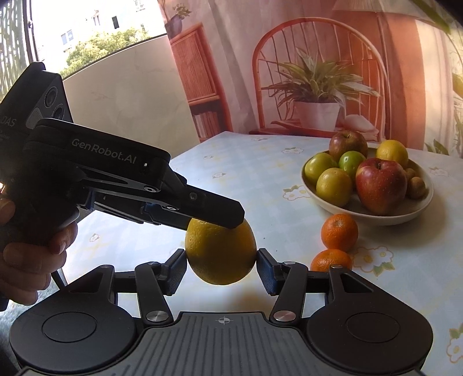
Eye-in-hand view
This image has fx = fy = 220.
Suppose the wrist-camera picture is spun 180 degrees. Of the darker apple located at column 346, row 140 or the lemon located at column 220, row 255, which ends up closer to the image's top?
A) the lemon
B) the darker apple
A

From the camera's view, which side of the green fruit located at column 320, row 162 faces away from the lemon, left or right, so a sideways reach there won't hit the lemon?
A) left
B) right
B

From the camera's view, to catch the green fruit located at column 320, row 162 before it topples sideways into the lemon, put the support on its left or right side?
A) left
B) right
A

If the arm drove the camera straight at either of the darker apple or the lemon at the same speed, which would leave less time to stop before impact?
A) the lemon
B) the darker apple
A

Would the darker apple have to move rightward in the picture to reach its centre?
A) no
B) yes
A

